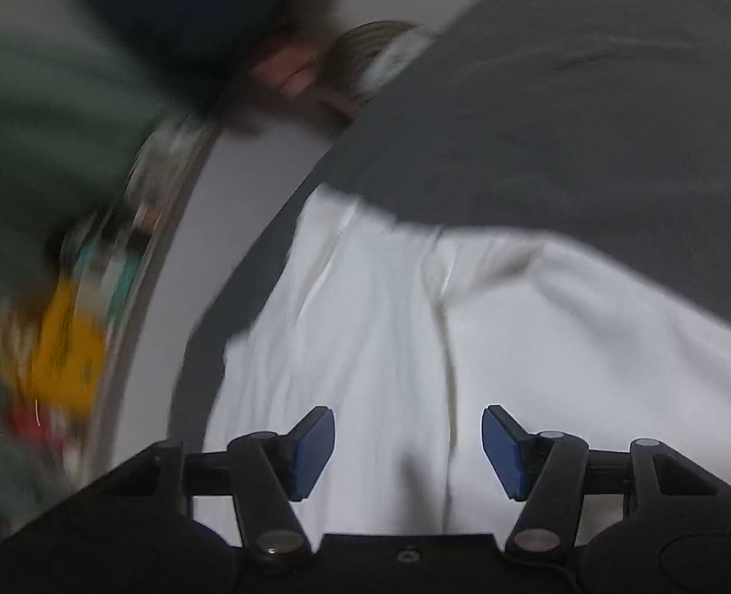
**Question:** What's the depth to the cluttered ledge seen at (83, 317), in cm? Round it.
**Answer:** 107 centimeters

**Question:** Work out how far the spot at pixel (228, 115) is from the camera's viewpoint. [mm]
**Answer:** 1362 millimeters

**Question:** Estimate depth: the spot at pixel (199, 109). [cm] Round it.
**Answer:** 120 centimeters

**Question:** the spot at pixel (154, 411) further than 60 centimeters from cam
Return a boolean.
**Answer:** true

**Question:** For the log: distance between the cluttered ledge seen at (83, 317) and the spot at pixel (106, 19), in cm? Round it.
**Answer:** 87 centimeters

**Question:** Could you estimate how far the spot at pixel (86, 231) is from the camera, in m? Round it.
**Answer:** 1.26 meters

